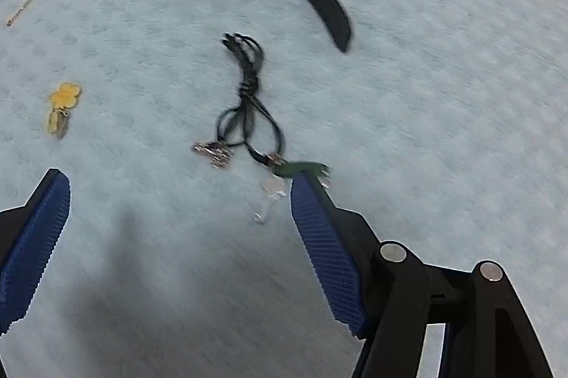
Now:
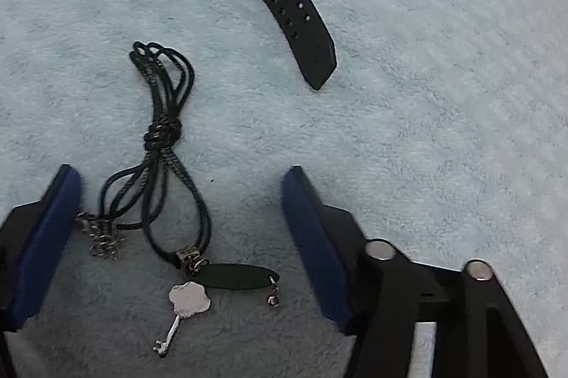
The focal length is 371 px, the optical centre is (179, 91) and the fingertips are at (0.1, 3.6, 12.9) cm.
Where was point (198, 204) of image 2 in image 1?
[274, 127]
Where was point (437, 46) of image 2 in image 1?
[433, 13]
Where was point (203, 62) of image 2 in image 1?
[268, 42]
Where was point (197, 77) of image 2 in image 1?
[265, 52]
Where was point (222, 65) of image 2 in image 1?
[280, 42]
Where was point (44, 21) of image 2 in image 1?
[156, 26]
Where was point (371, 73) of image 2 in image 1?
[381, 38]
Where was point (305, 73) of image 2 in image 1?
[336, 41]
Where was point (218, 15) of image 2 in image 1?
[275, 10]
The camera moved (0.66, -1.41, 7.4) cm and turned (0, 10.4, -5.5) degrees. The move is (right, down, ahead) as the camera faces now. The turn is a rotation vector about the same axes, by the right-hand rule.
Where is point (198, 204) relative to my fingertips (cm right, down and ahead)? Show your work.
In image 1: (274, 127)
Lens distortion: small
With the camera's turn undone = (274, 127) rotated by (0, -10.4, 5.5) degrees = (201, 131)
Parallax in y = 131 - 204 = -73 px
Pixels from centre = 131 - 91 = 40 px
Depth = (focal length * move down - pixels from centre * move ahead) / parallax = (371 * (-1.41) - 40 * 7.4) / (-73) = (-523.11 - 296) / (-73) = -819.11 / (-73) = 11.2 cm
Right of the camera: about 0.6 cm
Down from the camera: about 3.6 cm
Offset = (right, down, depth) - fingertips = (0.6, 3.6, 11.2) - (0.1, 3.6, 12.9) = (0.5, 0.0, -1.7) cm
Would the fingertips close on that exact spot? yes
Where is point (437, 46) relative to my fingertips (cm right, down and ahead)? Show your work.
In image 1: (433, 13)
Lens distortion: too large to triangulate
Depth: about 14.5 cm
Right of the camera: about 12.3 cm
Down from the camera: about -2.1 cm
Offset = (right, down, depth) - fingertips = (12.3, -2.1, 14.5) - (0.1, 3.6, 12.9) = (12.2, -5.7, 1.6) cm
Would the fingertips close on that exact spot? no
